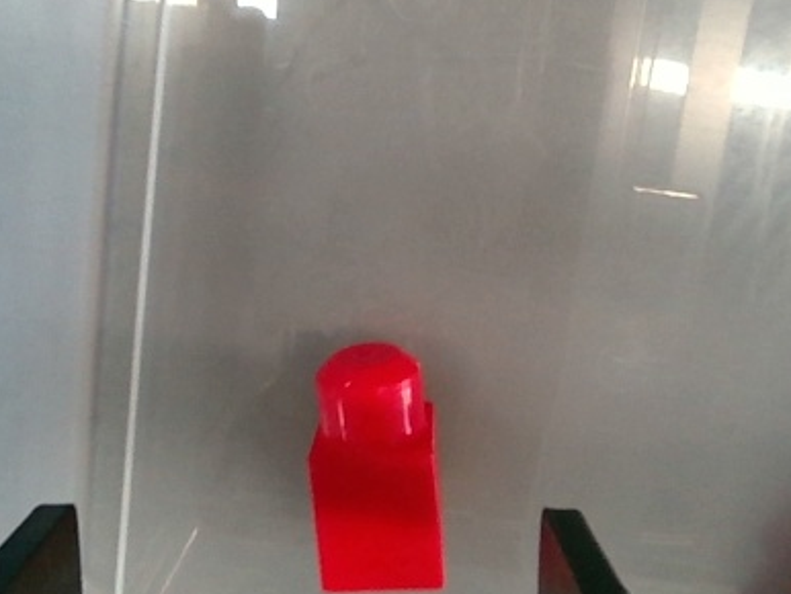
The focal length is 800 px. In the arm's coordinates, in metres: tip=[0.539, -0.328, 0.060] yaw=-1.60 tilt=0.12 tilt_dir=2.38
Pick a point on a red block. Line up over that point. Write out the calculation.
Red block: at (373, 468)
Going straight down, the gripper lands at: (326, 490)
Offset right in the picture ≈ 0.012 m
Offset up in the picture ≈ 0.005 m
Picture right, in the arm's axes = (cos(yaw), sin(yaw)) = (cos(-1.60), sin(-1.60)) = (-0.029, -1.000)
Picture up, in the arm's axes = (-sin(yaw), cos(yaw)) = (1.000, -0.029)
Move = offset right · picture right + offset up · picture up = 0.012 · (-0.029, -1.000) + 0.005 · (1.000, -0.029) = (0.005, -0.012) m
New position = tip + move = (0.539, -0.328) + (0.005, -0.012) = (0.544, -0.340) m
Length of the move = √(0.005² + (-0.012)²) = 0.013 m
Lined up before the move (within 0.02 m)? 0.013 < 0.02, so yes
